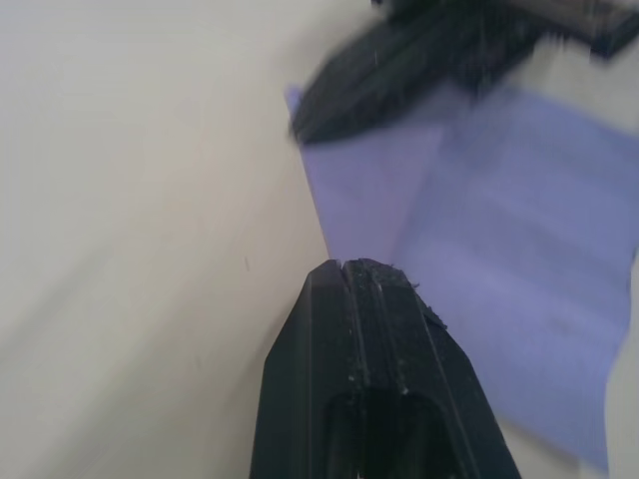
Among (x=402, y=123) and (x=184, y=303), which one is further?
(x=402, y=123)

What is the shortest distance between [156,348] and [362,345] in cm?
5.8

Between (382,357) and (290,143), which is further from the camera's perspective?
(290,143)

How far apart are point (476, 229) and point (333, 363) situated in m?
0.083

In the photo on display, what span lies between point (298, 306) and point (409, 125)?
0.091 meters

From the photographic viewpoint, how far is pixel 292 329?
68 mm

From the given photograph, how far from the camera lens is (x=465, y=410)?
0.057 metres

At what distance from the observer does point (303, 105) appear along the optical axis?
13.2 cm

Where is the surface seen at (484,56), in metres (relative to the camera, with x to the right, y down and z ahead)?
(0.055, -0.061, 0.129)

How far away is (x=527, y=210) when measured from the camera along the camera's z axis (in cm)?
13.0

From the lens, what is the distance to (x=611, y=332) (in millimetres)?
110

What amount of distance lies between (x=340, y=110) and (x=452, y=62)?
0.041 metres

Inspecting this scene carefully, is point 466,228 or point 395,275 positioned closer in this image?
point 395,275

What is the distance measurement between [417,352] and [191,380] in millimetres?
56

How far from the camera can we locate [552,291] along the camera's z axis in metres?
0.115

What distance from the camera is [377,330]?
0.210 feet

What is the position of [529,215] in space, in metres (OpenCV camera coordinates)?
(0.069, -0.008, 0.129)

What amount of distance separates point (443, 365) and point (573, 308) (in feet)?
0.245

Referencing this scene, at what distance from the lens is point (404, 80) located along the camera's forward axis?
0.126 meters

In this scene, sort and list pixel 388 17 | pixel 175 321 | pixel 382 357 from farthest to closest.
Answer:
pixel 388 17 > pixel 175 321 > pixel 382 357

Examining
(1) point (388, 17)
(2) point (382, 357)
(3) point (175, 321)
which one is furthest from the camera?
(1) point (388, 17)

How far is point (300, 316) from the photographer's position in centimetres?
6.8

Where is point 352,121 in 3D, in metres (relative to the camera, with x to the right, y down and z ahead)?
(0.011, -0.038, 0.128)
